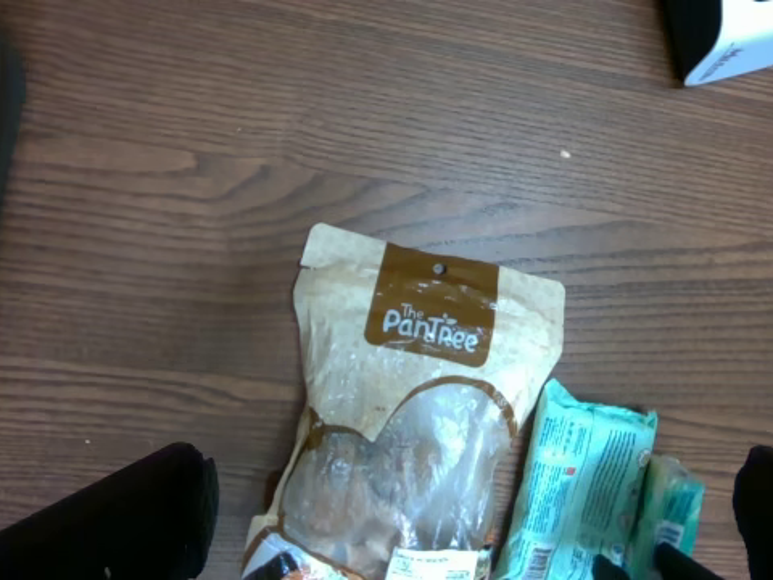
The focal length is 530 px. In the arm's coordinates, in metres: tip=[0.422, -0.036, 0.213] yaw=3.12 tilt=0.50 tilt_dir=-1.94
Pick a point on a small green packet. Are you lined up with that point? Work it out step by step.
Small green packet: pixel (673, 490)
Spot straight below the gripper: (392, 357)
Error right in the picture ≈ 0.156 m
Error up in the picture ≈ -0.075 m
Picture right, in the arm's axes = (cos(yaw), sin(yaw)) = (cos(3.12), sin(3.12)) = (-1.000, 0.022)
Picture up, in the arm's axes = (-sin(yaw), cos(yaw)) = (-0.022, -1.000)
Move = error right × picture right + error up × picture up = 0.156 × (-1.000, 0.022) + (-0.075) × (-0.022, -1.000) = (-0.154, 0.078) m
Target = tip + move = (0.422, -0.036) + (-0.154, 0.078) = (0.268, 0.042) m
Length of the move = √((-0.154)² + 0.078²) = 0.173 m
Lined up (within 0.02 m)? 0.173 ≥ 0.02, so no
